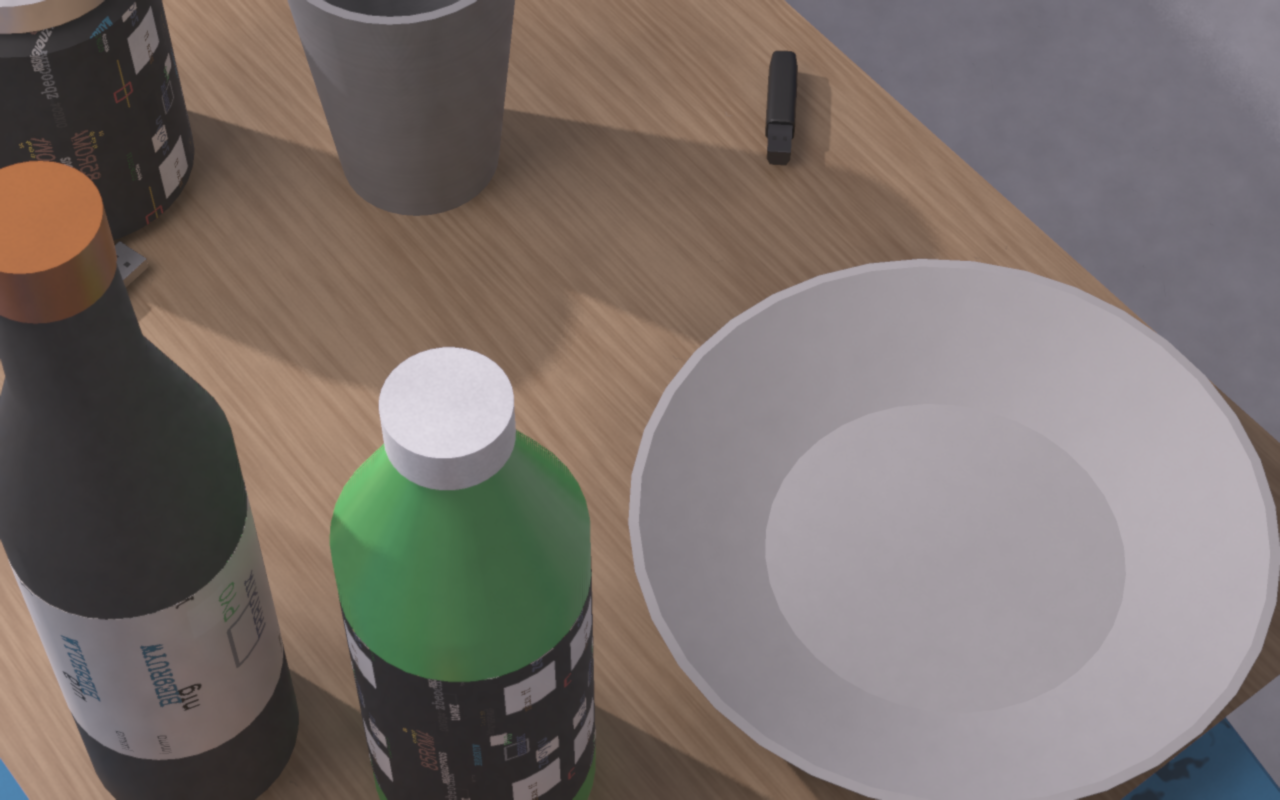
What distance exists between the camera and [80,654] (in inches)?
23.45

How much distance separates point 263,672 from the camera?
0.637 meters

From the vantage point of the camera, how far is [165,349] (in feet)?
2.508

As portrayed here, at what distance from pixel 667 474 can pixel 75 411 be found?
0.227 m

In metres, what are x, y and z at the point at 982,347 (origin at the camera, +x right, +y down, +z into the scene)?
(0.107, -0.016, 0.751)

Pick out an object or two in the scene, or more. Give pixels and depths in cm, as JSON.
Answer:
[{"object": "plug", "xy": [781, 106], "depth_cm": 81.0}, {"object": "bottle", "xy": [129, 519], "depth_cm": 55.2}]

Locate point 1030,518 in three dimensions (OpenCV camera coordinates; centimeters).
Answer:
(11.8, 3.6, 72.5)

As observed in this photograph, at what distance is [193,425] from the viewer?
55.9 cm

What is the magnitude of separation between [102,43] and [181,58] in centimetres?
12.0

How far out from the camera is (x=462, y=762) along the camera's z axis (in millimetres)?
612

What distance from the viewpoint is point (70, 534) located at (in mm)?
552

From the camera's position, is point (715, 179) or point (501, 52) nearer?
point (501, 52)

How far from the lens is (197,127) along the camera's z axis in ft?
2.682

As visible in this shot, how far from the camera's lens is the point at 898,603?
0.708 meters

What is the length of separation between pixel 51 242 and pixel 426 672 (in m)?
0.144

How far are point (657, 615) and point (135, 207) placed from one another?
0.228 metres

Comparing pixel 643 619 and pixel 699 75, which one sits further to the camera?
pixel 699 75

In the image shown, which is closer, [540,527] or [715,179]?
[540,527]
